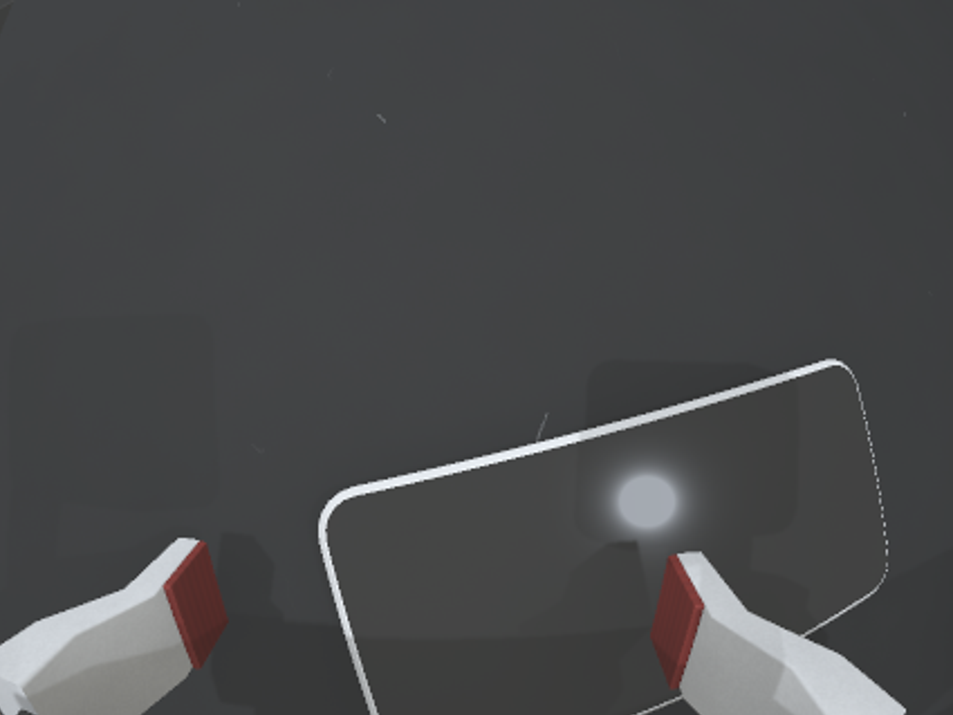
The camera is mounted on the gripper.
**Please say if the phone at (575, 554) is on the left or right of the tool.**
right

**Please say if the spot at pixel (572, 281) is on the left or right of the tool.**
right

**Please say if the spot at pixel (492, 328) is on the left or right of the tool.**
right

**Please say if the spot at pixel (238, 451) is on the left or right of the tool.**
left

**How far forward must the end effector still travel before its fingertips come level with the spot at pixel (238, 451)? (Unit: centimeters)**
2

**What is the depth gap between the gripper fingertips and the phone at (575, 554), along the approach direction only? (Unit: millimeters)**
12

